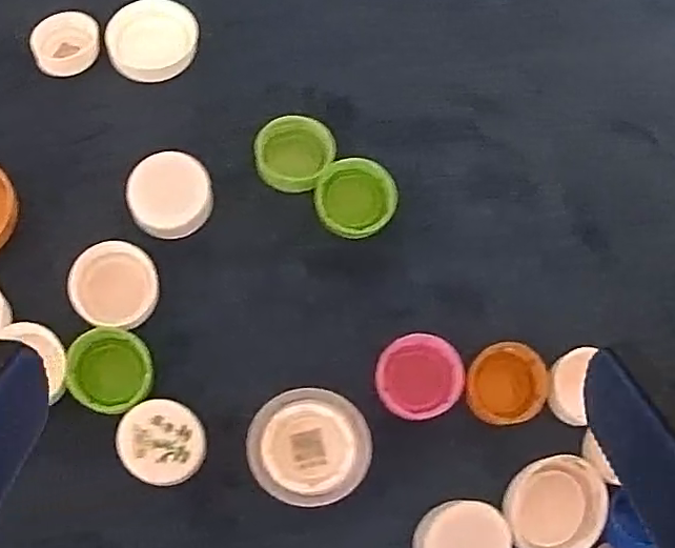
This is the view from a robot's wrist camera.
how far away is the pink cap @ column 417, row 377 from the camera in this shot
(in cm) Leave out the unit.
22.9
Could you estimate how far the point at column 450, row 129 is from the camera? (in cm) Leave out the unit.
27.3
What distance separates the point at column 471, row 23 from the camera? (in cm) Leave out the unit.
29.5
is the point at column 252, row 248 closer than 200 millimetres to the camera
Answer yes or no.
No.
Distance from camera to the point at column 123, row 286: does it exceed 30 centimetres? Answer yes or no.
No.
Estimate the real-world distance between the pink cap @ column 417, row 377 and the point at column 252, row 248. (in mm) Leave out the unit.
77
